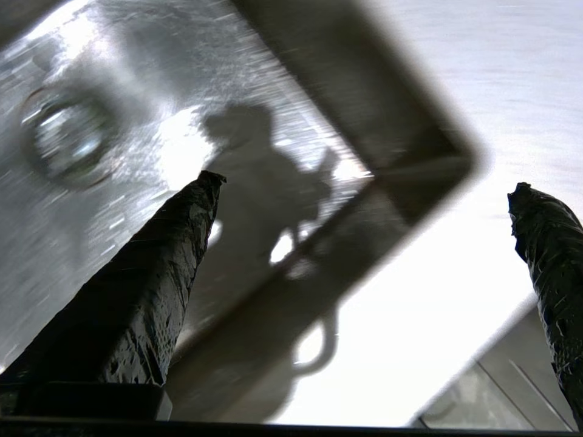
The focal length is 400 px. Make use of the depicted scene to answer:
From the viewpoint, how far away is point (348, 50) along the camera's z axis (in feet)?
1.041

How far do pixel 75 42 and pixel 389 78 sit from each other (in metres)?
0.377

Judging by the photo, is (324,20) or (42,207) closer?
(324,20)

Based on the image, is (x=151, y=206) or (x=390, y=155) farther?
(x=151, y=206)

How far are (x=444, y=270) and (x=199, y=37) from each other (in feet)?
1.278

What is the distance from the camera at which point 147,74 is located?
48.3 centimetres

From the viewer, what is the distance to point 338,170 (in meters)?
0.479

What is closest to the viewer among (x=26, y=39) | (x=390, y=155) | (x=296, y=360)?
(x=296, y=360)

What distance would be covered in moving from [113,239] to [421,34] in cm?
39.9

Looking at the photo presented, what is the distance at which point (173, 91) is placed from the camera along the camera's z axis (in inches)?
19.10

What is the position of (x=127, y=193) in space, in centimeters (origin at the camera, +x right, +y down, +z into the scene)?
(-19.3, -2.9, 48.6)

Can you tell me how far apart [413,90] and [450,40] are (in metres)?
0.047

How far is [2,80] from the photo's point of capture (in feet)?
1.534

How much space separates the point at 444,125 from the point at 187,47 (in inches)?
13.10

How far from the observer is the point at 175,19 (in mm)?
481

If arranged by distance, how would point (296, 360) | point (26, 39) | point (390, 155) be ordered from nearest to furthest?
point (296, 360) < point (390, 155) < point (26, 39)

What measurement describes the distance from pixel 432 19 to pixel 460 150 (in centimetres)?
10.1

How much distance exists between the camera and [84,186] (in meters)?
0.481

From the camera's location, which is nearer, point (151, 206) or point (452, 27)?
point (452, 27)

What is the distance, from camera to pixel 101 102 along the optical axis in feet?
1.577

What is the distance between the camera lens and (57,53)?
473 mm

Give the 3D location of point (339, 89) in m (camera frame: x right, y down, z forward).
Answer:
(0.046, -0.120, 0.366)

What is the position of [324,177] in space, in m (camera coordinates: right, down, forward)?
(0.042, -0.050, 0.480)
